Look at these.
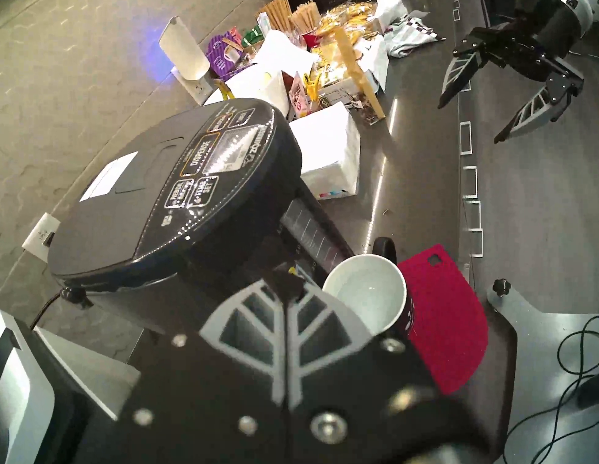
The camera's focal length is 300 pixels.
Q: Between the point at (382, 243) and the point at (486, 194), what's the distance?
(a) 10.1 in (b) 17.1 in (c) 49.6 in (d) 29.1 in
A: c
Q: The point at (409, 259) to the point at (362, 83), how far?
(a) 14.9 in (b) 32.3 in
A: a
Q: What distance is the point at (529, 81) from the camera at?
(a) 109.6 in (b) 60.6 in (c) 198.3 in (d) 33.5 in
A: b
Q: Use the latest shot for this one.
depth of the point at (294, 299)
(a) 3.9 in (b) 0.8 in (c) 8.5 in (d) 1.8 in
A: a
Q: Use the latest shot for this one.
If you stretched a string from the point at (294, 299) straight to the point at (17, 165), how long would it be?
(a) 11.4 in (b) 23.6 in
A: b
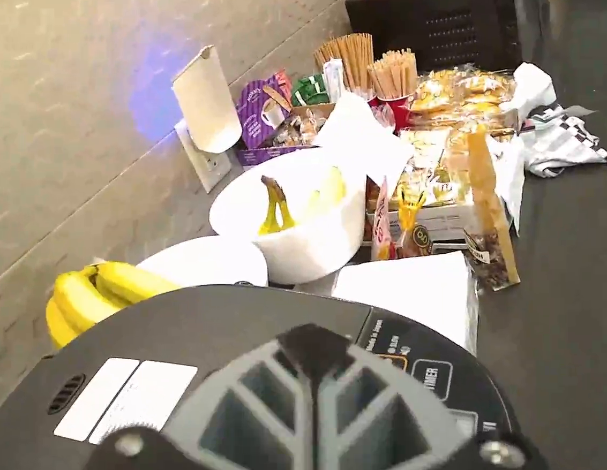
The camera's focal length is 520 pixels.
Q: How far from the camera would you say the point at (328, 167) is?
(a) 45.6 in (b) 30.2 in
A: b
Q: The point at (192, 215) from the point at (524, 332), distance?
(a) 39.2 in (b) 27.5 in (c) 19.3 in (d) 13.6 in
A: c
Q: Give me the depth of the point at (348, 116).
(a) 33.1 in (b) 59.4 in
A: a
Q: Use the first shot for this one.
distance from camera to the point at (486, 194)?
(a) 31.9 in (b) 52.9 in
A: b
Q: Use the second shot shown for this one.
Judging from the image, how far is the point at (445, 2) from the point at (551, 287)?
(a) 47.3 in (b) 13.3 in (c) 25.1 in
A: c
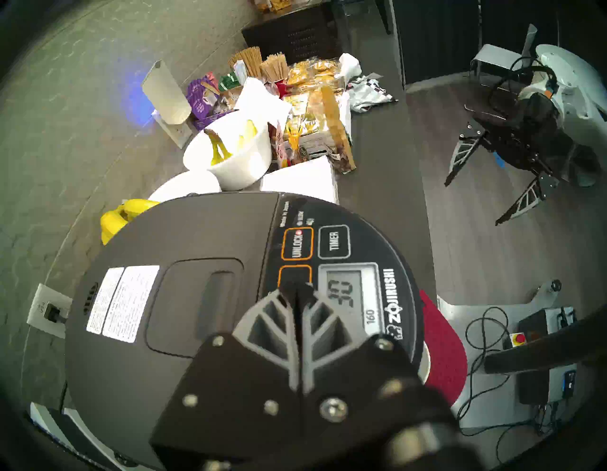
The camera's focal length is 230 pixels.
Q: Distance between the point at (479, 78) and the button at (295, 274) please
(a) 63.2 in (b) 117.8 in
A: b
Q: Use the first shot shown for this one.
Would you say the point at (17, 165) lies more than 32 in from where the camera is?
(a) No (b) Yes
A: a
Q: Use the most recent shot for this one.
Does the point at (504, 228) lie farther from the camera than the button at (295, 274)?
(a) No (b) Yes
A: b
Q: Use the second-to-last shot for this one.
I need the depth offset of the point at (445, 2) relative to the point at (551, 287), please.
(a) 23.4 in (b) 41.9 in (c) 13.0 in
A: c
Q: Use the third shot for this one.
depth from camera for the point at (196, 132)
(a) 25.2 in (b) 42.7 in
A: a
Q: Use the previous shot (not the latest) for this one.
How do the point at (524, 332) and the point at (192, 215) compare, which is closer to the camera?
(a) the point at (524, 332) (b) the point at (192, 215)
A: a
